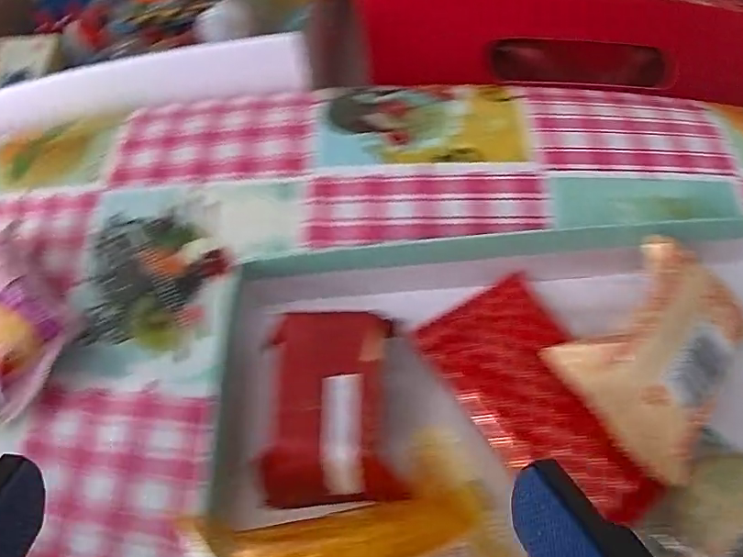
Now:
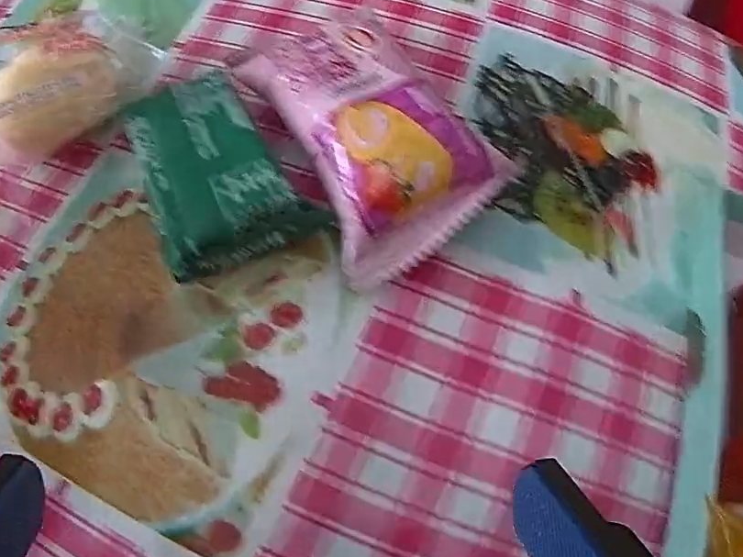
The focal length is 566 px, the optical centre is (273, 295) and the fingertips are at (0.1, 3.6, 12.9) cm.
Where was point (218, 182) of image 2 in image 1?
out of view
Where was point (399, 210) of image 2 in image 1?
[12, 371]
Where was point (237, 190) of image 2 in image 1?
out of view
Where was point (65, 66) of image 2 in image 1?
out of view
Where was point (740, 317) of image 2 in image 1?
[272, 358]
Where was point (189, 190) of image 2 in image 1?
out of view
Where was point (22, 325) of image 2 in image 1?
out of view
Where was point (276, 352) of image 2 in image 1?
out of view
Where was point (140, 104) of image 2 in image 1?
out of view
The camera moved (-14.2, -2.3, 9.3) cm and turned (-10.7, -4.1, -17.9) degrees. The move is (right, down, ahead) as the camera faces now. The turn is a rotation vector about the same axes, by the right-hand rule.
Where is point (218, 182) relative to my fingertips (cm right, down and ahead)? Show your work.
In image 1: out of view, so can't triangulate
Depth by eye: about 17.4 cm
Right of the camera = (x - centre x) * depth / focal length = (218 - 273) * 17.4 / 566 = -1.7 cm
Down from the camera = (y - centre y) * depth / focal length = (182 - 295) * 17.4 / 566 = -3.5 cm
From the fingertips = (right, down, depth) - fingertips = (-1.7, -3.5, 17.4) - (0.1, 3.6, 12.9) = (-1.8, -7.1, 4.5) cm
If I closed now, would that point be between the fingertips? no
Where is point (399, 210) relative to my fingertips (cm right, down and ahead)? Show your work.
In image 1: (12, 371)
Lens distortion: too large to triangulate
Depth by eye: about 16.4 cm
Right of the camera: about 3.8 cm
Down from the camera: about -2.5 cm
From the fingertips = (right, down, depth) - fingertips = (3.8, -2.5, 16.4) - (0.1, 3.6, 12.9) = (3.7, -6.1, 3.5) cm
If I closed now, would that point be between the fingertips? no
